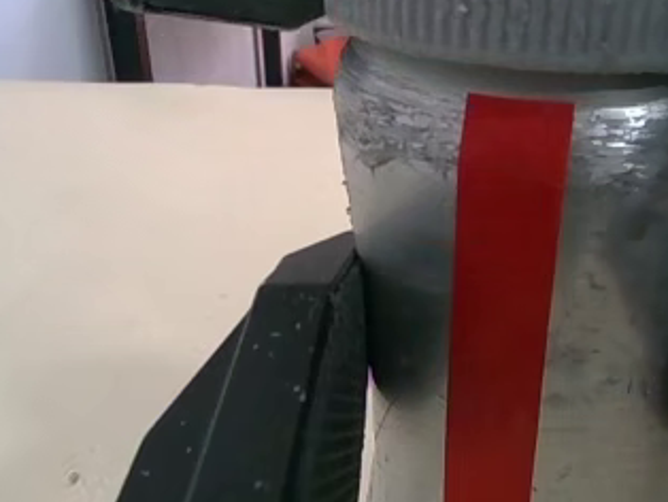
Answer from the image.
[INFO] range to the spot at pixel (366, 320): 3.7 in
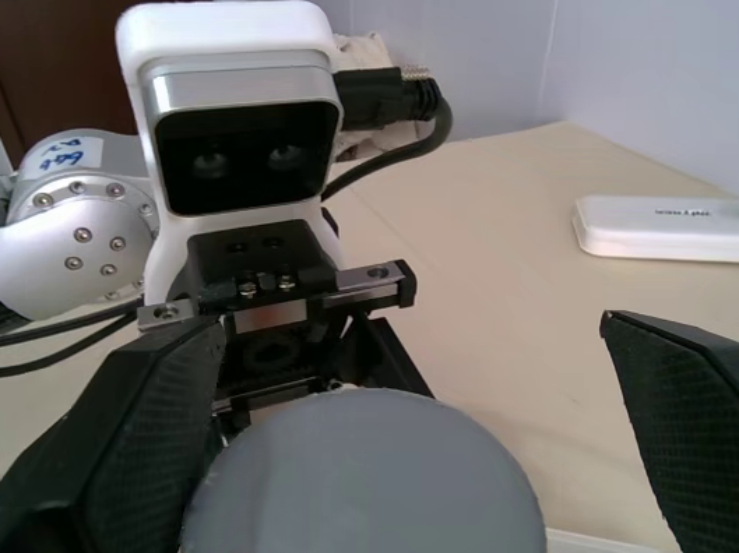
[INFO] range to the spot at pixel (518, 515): 2.9 in
